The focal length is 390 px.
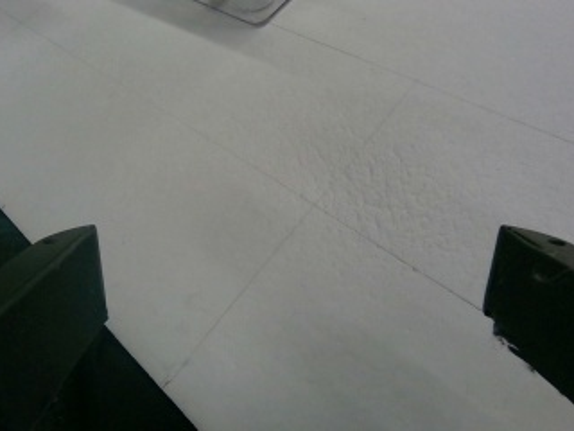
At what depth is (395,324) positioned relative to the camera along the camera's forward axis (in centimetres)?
16.6

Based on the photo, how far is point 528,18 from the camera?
8.92 inches

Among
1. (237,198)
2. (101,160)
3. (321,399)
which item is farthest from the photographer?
(101,160)

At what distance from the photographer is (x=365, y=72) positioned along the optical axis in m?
0.227

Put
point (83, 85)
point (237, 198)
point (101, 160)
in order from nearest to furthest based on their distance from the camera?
point (237, 198)
point (101, 160)
point (83, 85)

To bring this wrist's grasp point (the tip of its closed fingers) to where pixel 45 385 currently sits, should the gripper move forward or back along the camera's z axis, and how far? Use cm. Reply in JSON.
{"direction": "back", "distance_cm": 4.7}

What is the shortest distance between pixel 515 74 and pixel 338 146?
0.099 metres

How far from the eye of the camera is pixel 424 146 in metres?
0.200

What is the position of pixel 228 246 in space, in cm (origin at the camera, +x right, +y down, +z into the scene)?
(-2.9, 1.6, 19.2)

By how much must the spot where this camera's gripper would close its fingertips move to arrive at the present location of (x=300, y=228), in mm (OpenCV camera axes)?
(6, 0, 78)

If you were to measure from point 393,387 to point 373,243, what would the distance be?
0.061m

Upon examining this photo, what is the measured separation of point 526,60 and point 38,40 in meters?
0.338

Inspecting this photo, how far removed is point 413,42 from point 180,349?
0.690ft

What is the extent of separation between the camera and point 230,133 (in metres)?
0.223

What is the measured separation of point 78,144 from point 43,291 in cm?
20.3

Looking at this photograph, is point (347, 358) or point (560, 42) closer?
point (347, 358)

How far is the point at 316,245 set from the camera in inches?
7.31

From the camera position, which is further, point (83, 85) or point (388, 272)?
point (83, 85)

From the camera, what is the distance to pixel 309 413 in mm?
155

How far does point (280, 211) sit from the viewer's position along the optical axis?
0.644 feet

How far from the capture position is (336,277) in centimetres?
17.8

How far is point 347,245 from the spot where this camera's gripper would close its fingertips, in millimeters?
76

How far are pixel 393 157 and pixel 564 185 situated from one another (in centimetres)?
7.4

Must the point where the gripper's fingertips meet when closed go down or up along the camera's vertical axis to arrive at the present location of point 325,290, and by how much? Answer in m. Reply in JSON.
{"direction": "down", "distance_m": 0.027}

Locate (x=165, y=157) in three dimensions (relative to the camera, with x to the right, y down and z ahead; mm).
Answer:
(-71, -34, 223)

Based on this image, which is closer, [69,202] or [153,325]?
[153,325]

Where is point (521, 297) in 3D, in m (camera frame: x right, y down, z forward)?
(0.047, 0.017, 0.083)
